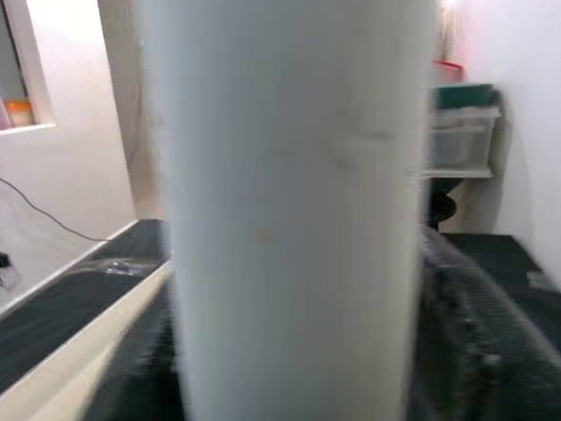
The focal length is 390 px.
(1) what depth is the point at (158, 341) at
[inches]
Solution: 2.4 inches, roughly.
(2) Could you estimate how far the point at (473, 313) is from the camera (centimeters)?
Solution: It's 6.3 centimeters away.
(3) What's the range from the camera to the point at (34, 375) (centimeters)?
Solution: It's 47.5 centimeters away.
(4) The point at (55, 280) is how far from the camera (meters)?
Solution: About 0.757 meters from the camera.
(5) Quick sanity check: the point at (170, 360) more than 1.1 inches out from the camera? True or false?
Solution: True
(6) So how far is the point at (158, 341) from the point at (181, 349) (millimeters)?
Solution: Close to 4 millimeters.
